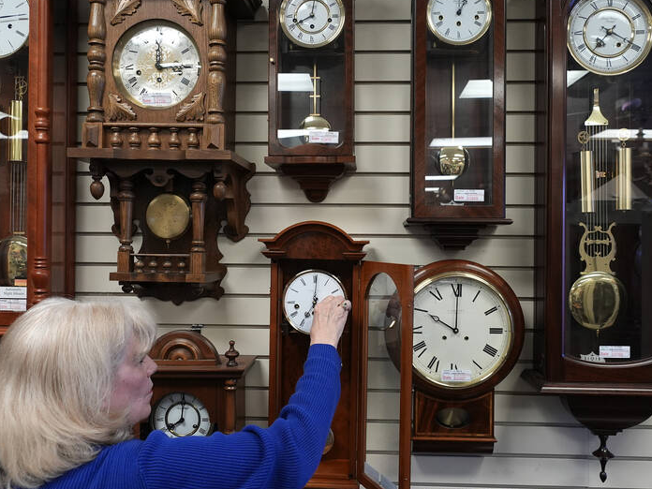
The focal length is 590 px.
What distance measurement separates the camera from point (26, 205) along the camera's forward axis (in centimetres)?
207

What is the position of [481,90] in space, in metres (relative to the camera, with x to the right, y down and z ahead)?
(0.54, -0.53, 2.04)

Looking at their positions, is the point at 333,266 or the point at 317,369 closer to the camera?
the point at 317,369

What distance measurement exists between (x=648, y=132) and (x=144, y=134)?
1695 millimetres

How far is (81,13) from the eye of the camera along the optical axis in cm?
235

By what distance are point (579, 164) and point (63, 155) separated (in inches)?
72.0

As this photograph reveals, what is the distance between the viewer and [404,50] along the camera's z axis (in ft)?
7.45

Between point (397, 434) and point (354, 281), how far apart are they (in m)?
0.51

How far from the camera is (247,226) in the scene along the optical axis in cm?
226

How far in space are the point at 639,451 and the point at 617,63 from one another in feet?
4.64

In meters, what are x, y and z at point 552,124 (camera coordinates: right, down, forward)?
(0.76, -0.40, 1.98)

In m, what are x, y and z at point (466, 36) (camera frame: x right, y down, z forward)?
(0.49, -0.71, 2.04)

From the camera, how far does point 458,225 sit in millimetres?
2031

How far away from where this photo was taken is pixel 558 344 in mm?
1947

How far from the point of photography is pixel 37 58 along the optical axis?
2.02 metres

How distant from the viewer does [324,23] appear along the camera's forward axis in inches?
80.4

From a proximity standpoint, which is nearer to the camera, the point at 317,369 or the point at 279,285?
the point at 317,369

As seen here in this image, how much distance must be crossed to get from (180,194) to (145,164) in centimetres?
21

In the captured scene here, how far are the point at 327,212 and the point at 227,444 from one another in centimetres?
121

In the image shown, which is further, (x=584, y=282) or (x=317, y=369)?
(x=584, y=282)

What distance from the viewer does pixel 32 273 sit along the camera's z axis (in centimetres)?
197
